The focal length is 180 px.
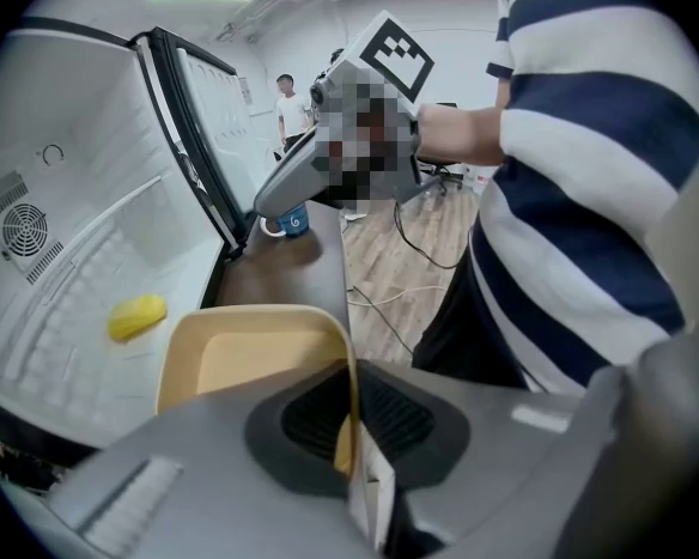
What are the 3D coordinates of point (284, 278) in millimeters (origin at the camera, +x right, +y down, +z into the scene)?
(-116, -2, 309)

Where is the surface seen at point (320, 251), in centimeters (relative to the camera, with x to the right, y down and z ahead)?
(-5.7, -5.3, 34.4)

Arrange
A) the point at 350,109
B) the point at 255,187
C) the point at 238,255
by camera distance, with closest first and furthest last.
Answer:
the point at 350,109 → the point at 255,187 → the point at 238,255

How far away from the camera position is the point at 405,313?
1.16 metres

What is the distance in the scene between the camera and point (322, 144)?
0.10m

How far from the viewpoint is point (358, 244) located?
1.63m

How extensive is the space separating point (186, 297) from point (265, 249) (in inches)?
7.46

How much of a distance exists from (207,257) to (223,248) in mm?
45

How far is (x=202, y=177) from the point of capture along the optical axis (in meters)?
0.25

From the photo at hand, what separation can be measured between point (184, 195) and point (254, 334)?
31.6 cm

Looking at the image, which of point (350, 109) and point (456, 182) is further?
point (456, 182)

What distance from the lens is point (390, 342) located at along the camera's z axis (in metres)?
1.04

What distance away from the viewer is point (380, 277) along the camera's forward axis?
136.2 cm

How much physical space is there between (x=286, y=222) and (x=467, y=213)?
227.3 cm

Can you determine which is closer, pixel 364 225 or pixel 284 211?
pixel 284 211

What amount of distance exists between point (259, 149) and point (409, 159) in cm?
60.9

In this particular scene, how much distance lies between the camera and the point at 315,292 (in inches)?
11.04

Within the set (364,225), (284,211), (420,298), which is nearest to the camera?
(284,211)

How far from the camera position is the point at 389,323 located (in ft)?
3.67

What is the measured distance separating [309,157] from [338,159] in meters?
0.02

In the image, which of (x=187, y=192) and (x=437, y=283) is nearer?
(x=187, y=192)

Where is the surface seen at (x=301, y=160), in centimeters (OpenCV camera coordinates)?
(-3.5, -8.5, 11.2)

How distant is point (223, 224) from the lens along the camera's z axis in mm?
329
